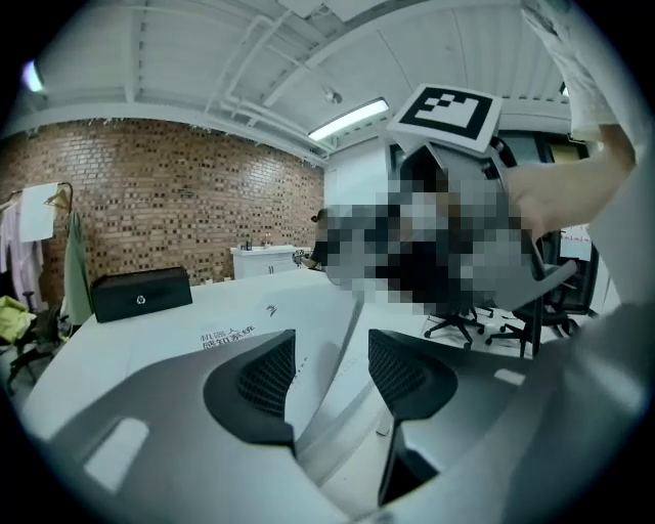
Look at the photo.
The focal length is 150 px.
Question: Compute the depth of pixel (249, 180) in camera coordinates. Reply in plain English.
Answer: Pixel (249, 180) is at a depth of 1.913 metres.

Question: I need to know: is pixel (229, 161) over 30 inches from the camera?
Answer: yes

